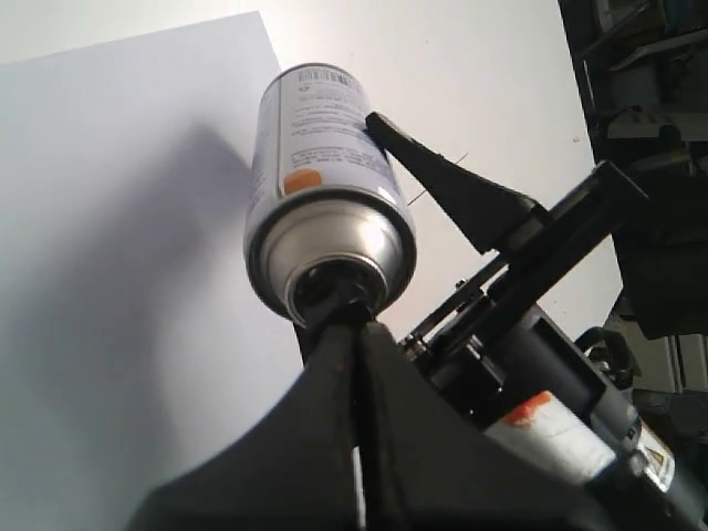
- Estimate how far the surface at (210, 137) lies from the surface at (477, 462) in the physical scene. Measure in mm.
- Estimated: 249 millimeters.
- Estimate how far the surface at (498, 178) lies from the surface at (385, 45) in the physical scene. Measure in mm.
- Estimated: 180 millimeters.
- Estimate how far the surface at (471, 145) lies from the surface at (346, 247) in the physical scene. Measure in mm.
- Estimated: 370 millimeters.
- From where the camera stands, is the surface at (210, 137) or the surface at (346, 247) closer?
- The surface at (346, 247), by the look of it.
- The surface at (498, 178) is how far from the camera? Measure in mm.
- Estimated at 512 millimeters.
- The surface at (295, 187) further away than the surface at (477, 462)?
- Yes.
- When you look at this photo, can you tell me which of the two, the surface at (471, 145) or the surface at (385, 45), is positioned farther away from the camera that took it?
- I think the surface at (471, 145).
